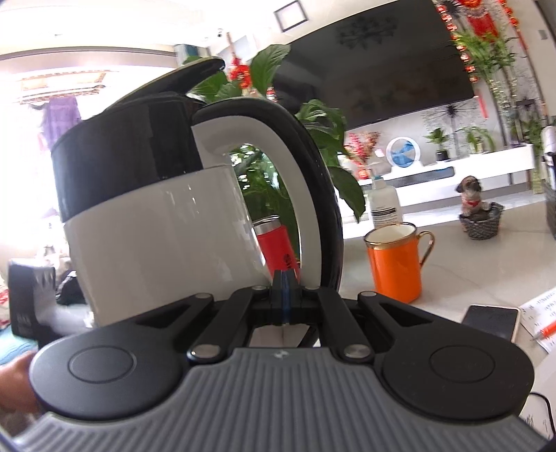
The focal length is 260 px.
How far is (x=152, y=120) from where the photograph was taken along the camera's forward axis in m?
0.103

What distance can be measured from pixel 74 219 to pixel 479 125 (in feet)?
7.454

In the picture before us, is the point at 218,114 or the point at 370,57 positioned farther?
the point at 370,57

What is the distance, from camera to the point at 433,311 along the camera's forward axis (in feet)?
0.976

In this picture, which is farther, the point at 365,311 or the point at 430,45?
the point at 430,45

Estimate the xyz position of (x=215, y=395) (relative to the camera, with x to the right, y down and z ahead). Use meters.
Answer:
(-0.013, 0.035, 0.041)

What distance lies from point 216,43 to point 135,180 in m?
3.348

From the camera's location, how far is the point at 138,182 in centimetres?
10.0

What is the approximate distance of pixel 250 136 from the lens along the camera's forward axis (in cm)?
12.5

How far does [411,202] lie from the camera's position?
1839 millimetres

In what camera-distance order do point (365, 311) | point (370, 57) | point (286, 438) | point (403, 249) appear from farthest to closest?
point (370, 57) > point (403, 249) > point (365, 311) > point (286, 438)

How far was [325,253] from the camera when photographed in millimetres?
128

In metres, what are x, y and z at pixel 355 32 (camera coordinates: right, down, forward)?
(0.620, -1.593, 1.764)

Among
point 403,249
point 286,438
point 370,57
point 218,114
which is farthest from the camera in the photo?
point 370,57

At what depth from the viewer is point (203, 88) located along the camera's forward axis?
443mm

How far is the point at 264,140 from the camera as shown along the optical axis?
0.413 ft

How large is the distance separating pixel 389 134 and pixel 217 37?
7.492ft

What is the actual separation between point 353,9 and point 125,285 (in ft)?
8.620

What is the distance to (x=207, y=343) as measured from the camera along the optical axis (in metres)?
0.059

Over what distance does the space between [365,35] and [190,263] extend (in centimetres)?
236.7

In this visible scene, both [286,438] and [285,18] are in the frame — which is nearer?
[286,438]

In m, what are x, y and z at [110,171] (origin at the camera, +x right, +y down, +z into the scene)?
(-0.076, -0.020, 0.096)

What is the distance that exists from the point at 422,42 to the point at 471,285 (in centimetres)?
207.5
